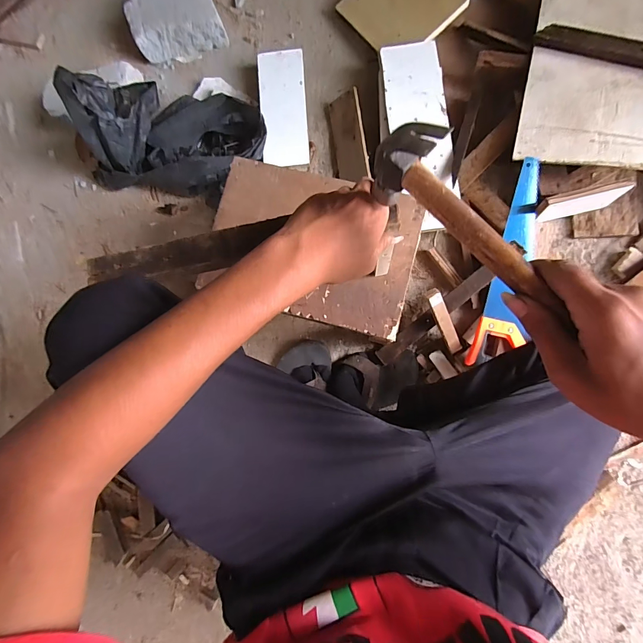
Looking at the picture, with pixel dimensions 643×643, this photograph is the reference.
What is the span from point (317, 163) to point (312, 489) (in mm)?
667

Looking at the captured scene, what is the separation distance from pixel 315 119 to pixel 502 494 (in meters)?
0.798

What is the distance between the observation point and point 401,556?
35.9 cm

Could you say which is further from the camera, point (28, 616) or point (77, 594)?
point (77, 594)

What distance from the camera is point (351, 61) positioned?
798mm

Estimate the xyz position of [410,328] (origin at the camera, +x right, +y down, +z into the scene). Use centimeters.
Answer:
(17.9, 1.4, 70.3)

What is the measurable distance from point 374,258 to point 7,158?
41.20 inches

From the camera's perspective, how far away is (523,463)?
438 mm

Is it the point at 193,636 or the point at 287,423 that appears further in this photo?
the point at 193,636

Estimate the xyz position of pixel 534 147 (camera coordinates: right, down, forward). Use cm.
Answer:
(39.8, -32.5, 65.2)

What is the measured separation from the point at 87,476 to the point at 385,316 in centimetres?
40.1

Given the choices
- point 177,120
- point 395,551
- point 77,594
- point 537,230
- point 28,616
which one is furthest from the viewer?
point 177,120

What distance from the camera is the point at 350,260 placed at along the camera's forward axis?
30.7 cm

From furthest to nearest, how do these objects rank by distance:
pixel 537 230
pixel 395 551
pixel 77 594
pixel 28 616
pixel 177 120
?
pixel 177 120 > pixel 537 230 > pixel 395 551 > pixel 77 594 > pixel 28 616

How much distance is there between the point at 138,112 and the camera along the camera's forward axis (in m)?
0.717

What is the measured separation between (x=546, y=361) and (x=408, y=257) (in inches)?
12.41

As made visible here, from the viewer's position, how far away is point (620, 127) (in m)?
0.625

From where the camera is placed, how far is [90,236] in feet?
2.693

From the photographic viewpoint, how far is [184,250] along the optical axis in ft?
1.194

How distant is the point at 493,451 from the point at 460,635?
21.3cm

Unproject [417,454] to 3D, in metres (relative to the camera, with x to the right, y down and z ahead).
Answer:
(0.113, 0.157, 0.413)

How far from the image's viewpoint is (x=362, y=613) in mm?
315

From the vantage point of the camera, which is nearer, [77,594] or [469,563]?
[77,594]
